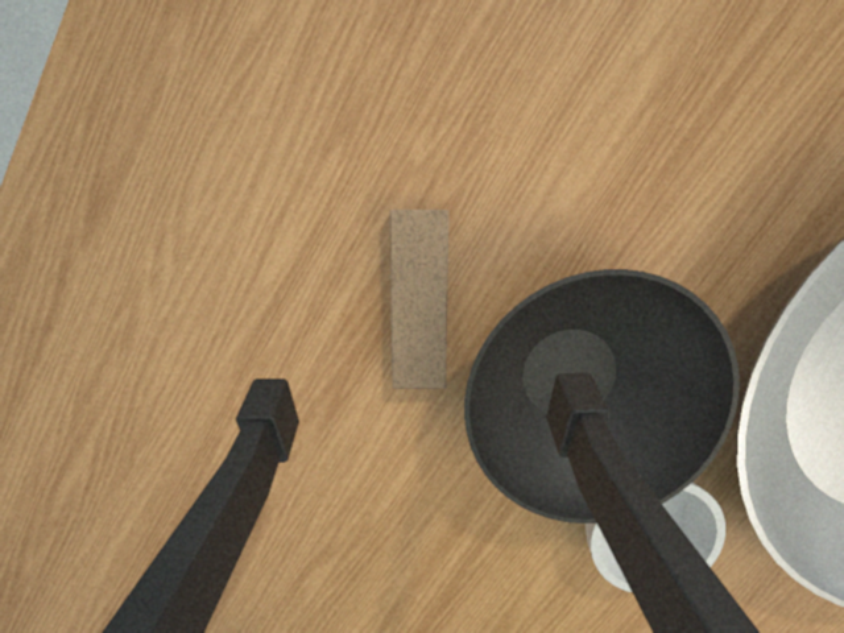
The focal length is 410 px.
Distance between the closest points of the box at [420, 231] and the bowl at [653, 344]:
2.0 cm
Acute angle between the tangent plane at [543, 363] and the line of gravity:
90°
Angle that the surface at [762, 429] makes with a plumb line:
63°
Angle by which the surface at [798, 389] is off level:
0°
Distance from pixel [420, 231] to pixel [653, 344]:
12.1 cm
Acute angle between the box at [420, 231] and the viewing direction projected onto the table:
3°
